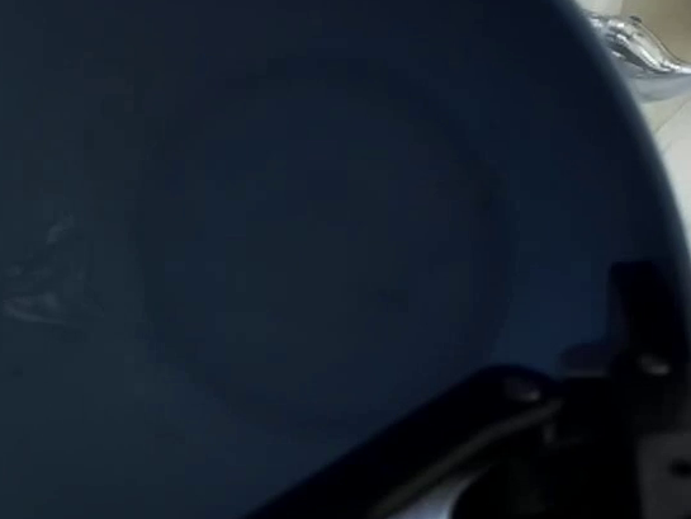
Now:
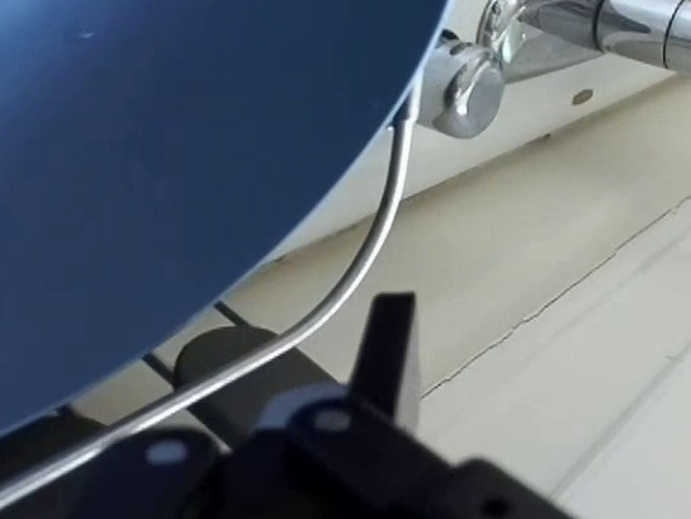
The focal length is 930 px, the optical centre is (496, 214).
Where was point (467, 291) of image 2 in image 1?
hidden
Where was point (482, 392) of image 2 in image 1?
hidden
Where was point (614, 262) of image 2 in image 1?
hidden
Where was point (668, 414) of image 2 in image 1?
hidden
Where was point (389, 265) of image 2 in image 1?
hidden
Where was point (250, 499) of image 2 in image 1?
on the gripper
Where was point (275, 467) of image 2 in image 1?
on the gripper
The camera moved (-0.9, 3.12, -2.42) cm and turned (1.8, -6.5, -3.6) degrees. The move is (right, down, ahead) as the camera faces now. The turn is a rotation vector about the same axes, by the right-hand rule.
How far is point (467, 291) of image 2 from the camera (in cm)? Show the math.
Same point in image 1: hidden, so can't triangulate
Depth by eye ≈ 51.6 cm
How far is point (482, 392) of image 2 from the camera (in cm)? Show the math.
Same point in image 1: hidden, so can't triangulate
Depth by eye ≈ 44.8 cm
